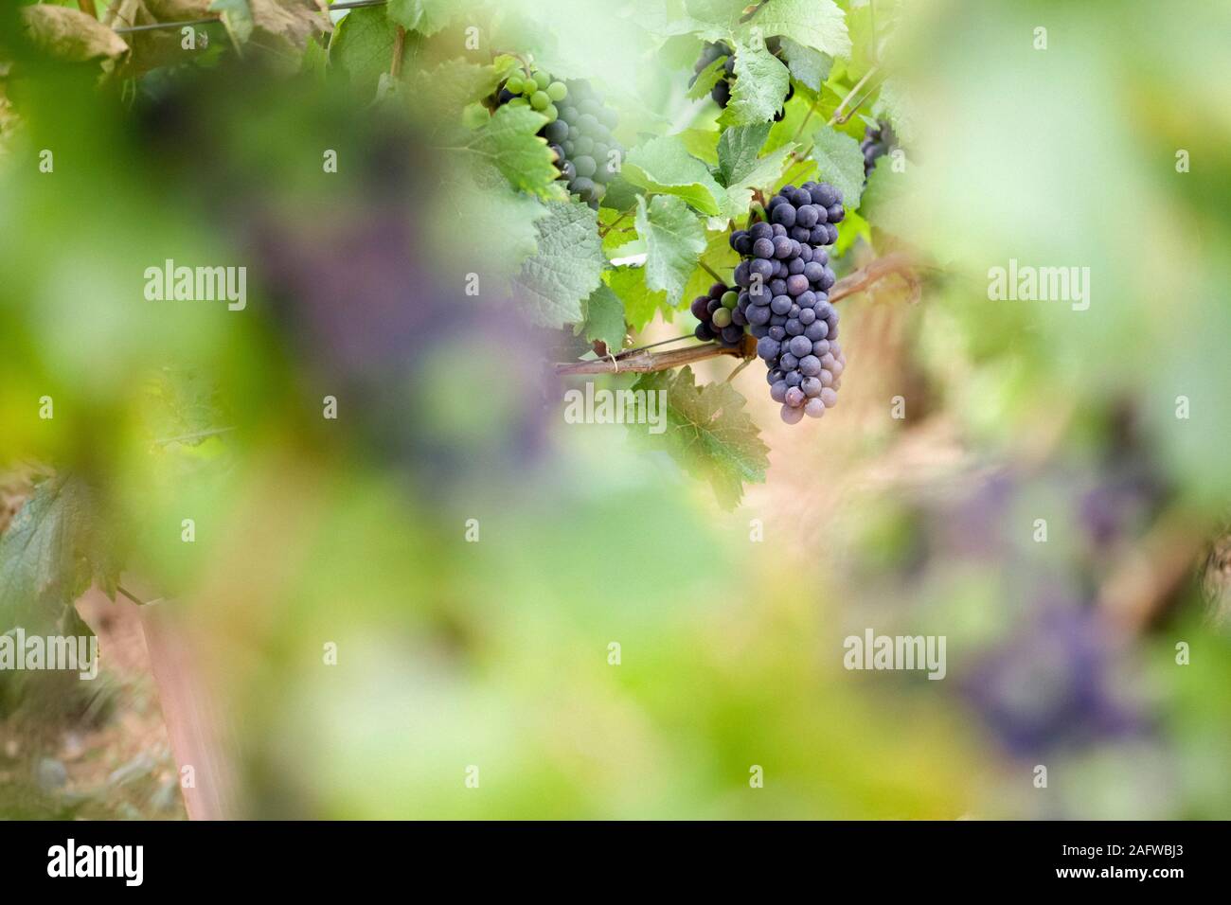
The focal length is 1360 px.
The grape stem at column 747, row 345 and the grape leaf at column 708, row 433 sit about 6 cm from each other.
